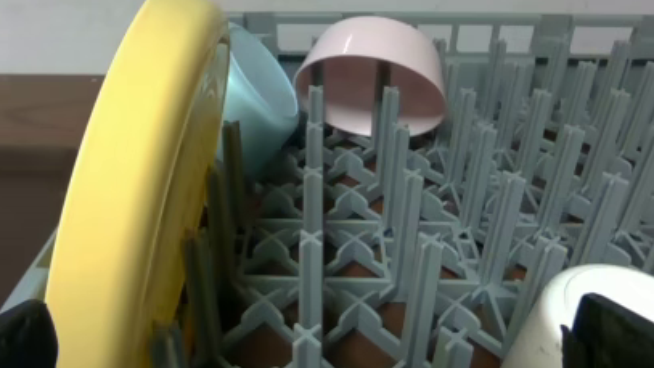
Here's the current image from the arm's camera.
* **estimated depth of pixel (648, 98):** 48.2 centimeters.
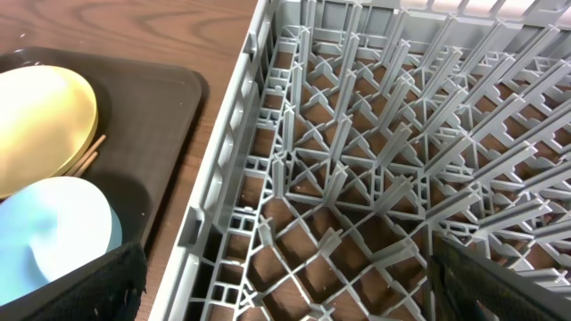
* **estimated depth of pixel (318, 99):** 36.9 centimeters.
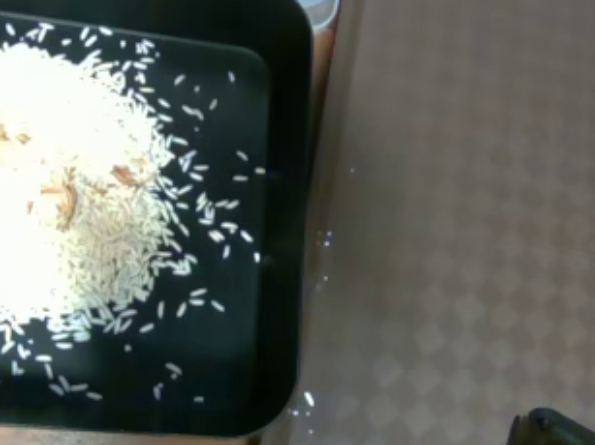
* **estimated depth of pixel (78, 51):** 28.3 centimeters.
